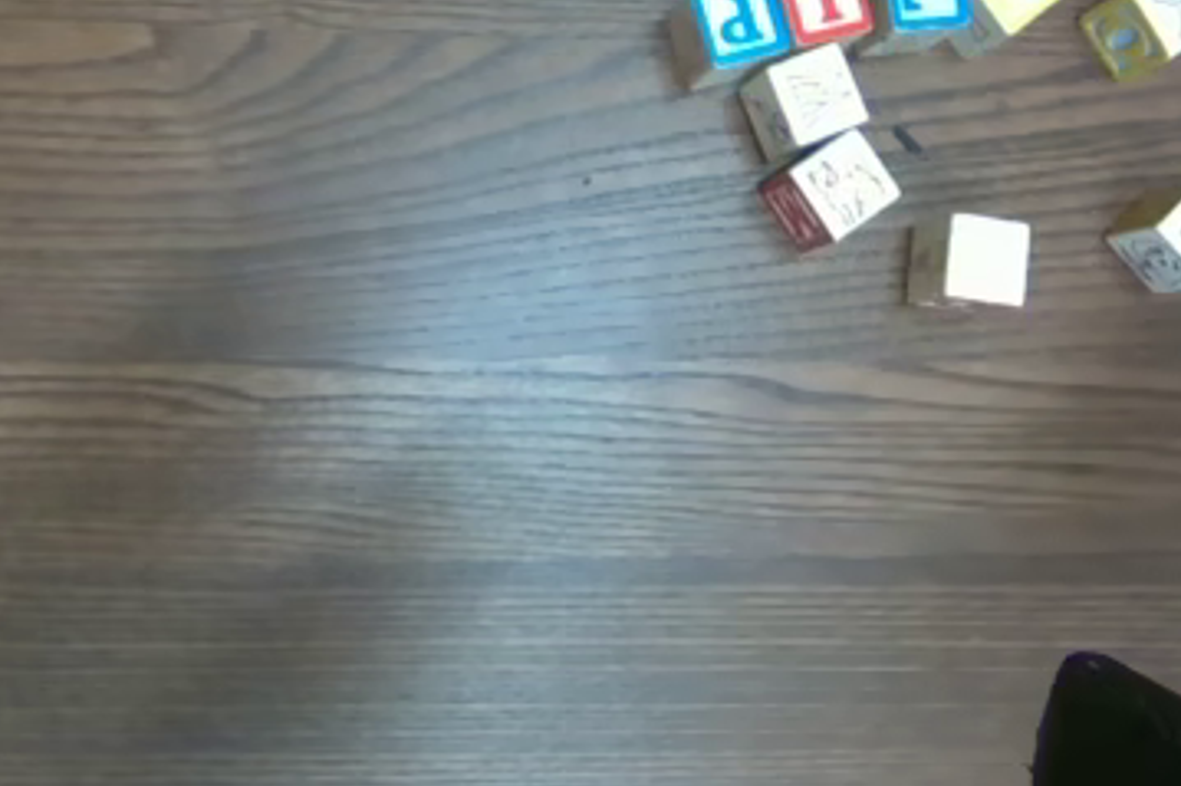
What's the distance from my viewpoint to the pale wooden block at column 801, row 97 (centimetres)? Somewhere near 37.7cm.
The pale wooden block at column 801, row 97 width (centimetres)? About 3.9cm across.
